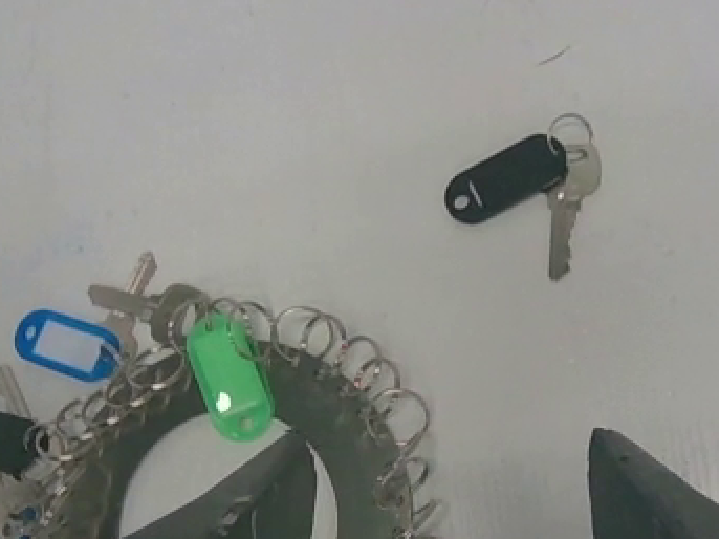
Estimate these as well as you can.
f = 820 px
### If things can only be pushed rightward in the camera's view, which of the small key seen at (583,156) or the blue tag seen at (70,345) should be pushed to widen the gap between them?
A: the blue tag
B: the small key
B

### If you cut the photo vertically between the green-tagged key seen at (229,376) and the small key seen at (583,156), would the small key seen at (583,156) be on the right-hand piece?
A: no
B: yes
B

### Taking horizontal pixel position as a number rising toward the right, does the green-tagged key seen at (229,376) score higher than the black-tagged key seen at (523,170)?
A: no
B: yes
A

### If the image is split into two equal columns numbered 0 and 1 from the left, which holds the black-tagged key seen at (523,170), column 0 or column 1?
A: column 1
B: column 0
A

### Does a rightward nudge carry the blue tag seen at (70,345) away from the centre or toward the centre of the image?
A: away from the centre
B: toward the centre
B

